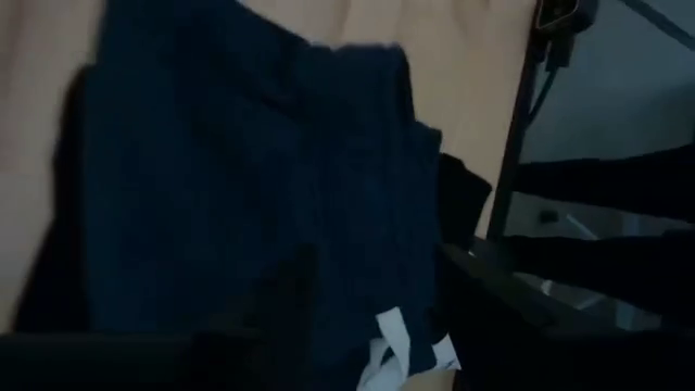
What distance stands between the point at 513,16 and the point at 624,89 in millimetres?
1625

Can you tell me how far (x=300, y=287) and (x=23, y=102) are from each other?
26.2 centimetres

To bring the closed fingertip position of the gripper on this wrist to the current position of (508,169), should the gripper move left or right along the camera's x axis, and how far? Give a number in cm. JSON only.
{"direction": "right", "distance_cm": 15.2}

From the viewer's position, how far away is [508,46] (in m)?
0.36

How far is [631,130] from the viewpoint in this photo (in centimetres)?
157.1

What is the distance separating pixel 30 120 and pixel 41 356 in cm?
27.2

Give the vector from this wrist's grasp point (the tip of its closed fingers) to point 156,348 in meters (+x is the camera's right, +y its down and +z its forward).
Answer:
(-0.030, -0.004, -0.074)

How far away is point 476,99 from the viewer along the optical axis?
34.6cm

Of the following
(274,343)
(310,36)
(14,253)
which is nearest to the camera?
(274,343)

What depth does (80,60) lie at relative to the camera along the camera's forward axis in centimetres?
23.8

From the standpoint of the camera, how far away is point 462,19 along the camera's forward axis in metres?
0.34

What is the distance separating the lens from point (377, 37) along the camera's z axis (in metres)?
0.31

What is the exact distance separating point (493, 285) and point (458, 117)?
0.29 metres

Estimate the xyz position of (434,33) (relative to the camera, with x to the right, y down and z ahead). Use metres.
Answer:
(0.080, -0.158, 0.332)

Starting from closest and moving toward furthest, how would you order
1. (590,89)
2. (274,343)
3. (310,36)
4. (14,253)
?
(274,343) → (14,253) → (310,36) → (590,89)

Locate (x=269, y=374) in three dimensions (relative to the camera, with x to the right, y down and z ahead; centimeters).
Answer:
(-1.4, 3.1, 6.3)

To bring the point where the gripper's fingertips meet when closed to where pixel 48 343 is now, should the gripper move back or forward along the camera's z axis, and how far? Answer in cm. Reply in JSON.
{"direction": "back", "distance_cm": 7.4}

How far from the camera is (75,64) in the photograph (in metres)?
0.24

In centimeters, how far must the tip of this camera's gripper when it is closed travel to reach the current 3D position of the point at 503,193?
28.6

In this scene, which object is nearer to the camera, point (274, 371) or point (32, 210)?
point (274, 371)

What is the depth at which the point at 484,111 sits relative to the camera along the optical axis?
0.35 metres

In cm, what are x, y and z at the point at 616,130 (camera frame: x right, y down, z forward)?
(117.6, -30.2, 153.8)

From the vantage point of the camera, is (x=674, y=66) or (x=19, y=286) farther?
(x=674, y=66)

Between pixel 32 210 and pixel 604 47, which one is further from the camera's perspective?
pixel 604 47

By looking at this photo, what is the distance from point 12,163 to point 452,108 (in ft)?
1.12

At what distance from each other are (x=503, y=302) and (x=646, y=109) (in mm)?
2085

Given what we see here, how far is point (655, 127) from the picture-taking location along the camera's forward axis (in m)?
1.63
